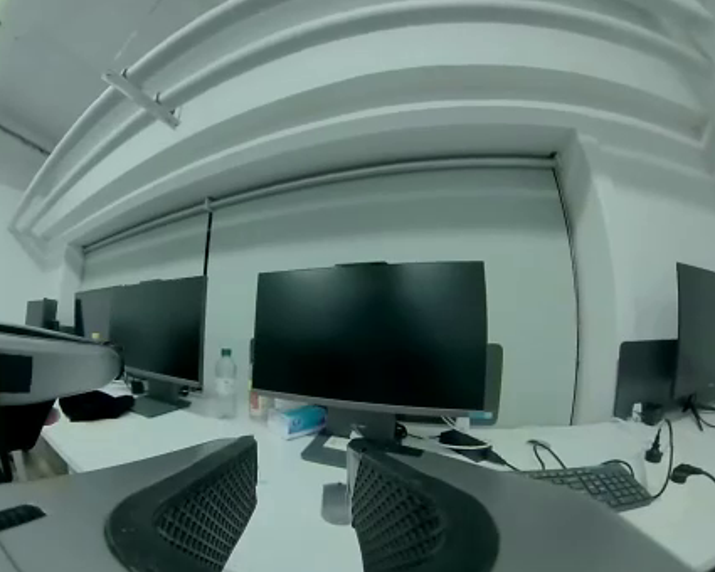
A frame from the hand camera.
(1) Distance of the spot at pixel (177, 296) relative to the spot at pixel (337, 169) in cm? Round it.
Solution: From the spot at pixel (337, 169) to the spot at pixel (177, 296) it is 89 cm.
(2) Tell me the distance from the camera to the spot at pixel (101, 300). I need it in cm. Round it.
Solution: The spot at pixel (101, 300) sits 78 cm from the camera.
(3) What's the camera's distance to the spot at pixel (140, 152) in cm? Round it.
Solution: The distance from the camera to the spot at pixel (140, 152) is 110 cm.
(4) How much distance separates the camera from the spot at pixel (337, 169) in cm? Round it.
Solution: The distance between the lens and the spot at pixel (337, 169) is 115 cm.
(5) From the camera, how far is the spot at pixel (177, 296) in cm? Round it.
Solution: The spot at pixel (177, 296) appears at a camera distance of 63 cm.
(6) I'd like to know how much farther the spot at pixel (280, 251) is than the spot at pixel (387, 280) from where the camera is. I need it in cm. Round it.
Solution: In this image, the spot at pixel (280, 251) is behind the spot at pixel (387, 280) by roughly 60 cm.
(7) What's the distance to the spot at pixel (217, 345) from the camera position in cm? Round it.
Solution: The distance from the camera to the spot at pixel (217, 345) is 113 cm.
